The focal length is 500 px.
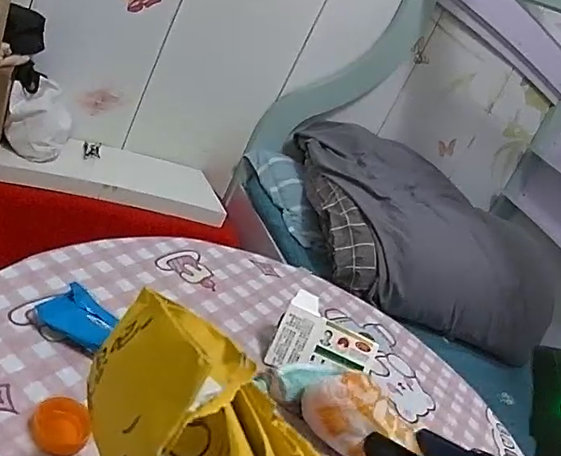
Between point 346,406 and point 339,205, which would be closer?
point 346,406

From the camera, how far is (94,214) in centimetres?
118.4

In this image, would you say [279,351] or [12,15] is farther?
[12,15]

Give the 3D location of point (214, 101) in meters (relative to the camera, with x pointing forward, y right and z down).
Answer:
(1.506, -0.185, -0.397)

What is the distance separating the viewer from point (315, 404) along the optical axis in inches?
11.31

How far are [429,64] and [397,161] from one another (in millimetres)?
428

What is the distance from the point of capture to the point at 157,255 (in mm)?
404

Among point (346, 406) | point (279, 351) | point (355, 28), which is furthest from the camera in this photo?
point (355, 28)

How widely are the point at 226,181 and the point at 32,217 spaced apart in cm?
69.4

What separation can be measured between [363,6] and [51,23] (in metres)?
0.93

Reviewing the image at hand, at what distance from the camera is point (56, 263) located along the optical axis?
0.33 meters

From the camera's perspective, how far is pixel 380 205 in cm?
122.8

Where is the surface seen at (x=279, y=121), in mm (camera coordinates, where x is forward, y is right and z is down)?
(1580, 8, -343)

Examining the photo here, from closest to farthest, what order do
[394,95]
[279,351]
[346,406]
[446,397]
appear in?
[346,406]
[279,351]
[446,397]
[394,95]

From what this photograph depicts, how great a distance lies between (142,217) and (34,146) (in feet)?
1.11

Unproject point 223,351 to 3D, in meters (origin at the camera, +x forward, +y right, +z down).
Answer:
(0.134, -0.016, 0.034)

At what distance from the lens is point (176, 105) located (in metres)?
1.47

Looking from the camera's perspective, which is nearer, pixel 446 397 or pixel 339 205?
pixel 446 397

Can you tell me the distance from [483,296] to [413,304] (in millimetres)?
231

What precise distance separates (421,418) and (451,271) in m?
0.86

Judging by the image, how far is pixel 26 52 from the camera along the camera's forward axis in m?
1.08

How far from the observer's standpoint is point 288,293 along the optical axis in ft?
1.49

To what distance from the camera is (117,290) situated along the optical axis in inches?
13.31
